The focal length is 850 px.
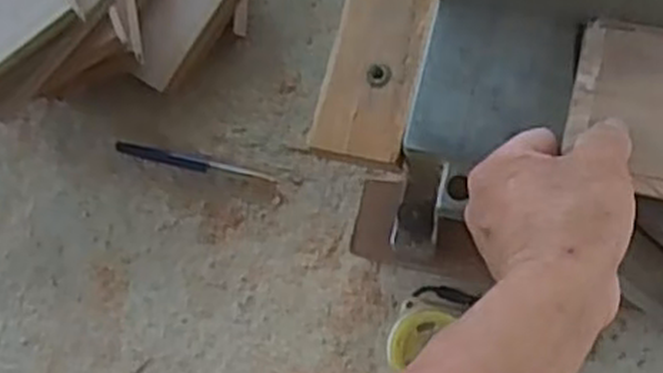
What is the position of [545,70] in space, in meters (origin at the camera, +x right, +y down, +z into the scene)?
(0.127, -0.069, 0.505)

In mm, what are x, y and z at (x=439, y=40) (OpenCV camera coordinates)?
(66, -88, 526)

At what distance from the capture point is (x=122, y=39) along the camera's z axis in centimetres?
63.1

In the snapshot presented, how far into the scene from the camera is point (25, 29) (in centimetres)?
60.9

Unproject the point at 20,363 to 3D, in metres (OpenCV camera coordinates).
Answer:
(-0.227, 0.131, 0.647)

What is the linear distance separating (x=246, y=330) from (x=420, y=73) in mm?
228

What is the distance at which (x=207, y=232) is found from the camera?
2.110 feet

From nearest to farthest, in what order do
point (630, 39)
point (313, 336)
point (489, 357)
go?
point (489, 357) → point (630, 39) → point (313, 336)

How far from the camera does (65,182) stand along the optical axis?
668 mm

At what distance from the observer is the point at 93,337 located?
638mm

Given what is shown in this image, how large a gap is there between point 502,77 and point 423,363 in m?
0.23

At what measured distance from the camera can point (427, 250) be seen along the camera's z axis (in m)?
0.56

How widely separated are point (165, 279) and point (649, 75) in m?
0.37

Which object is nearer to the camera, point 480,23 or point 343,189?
point 480,23

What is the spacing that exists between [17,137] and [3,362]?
0.555 feet

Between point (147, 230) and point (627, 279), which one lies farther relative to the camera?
point (147, 230)

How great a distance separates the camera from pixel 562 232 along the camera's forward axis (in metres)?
0.39

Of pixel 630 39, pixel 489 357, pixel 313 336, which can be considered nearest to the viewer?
pixel 489 357

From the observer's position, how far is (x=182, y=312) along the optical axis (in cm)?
63.2

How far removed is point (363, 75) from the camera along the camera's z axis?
0.54m

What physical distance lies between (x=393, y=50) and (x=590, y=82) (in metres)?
0.13

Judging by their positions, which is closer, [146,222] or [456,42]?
[456,42]

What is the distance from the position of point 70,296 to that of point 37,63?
0.549ft
